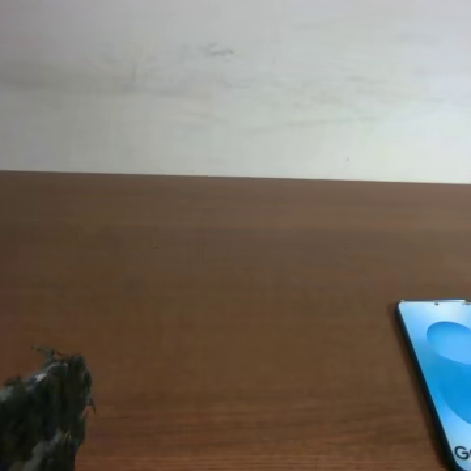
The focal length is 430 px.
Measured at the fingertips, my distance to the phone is 0.28 m.
